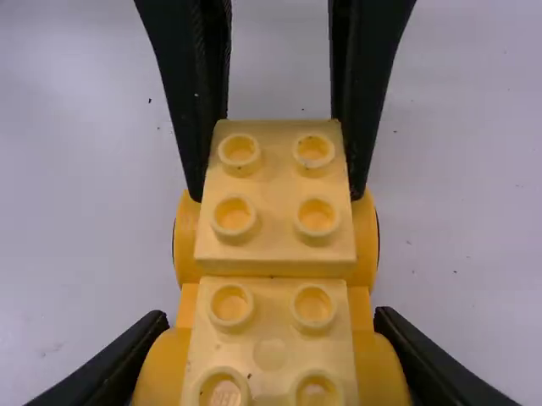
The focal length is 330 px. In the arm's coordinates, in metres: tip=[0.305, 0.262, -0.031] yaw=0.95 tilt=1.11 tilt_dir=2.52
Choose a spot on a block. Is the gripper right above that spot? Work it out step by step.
Block: at (272, 340)
Going straight down, the gripper lands at: (274, 328)
Gap right in the image ≈ 0.000 m
Gap up in the image ≈ -0.012 m
Image right, in the arm's axes = (cos(yaw), sin(yaw)) = (cos(0.95), sin(0.95)) = (0.582, 0.813)
Image up, in the arm's axes = (-sin(yaw), cos(yaw)) = (-0.813, 0.582)
Move = gap right × image right + gap up × image up = 0.000 × (0.582, 0.813) + (-0.012) × (-0.813, 0.582) = (0.010, -0.007) m
Goal = tip + move = (0.305, 0.262) + (0.010, -0.007) = (0.315, 0.255) m
Distance to move = √(0.010² + (-0.007)²) = 0.012 m
Lined up (within 0.02 m)? 0.012 < 0.02, so yes
